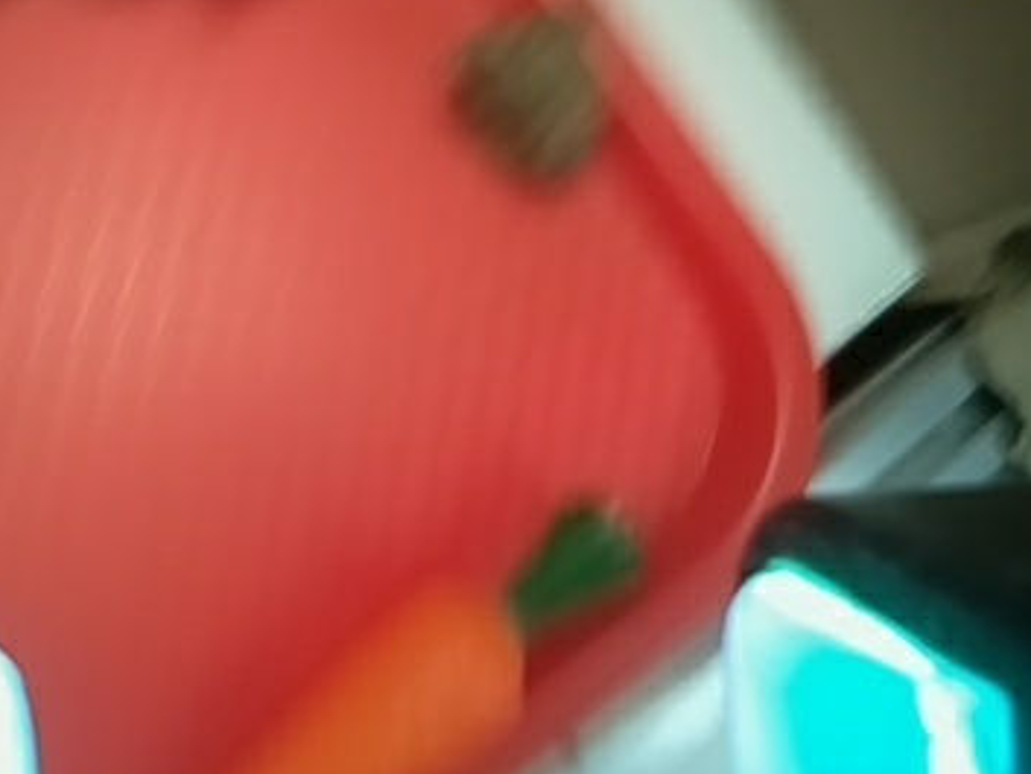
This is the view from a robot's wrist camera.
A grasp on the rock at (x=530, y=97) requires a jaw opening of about 33 mm.
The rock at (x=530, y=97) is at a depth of 219 mm.
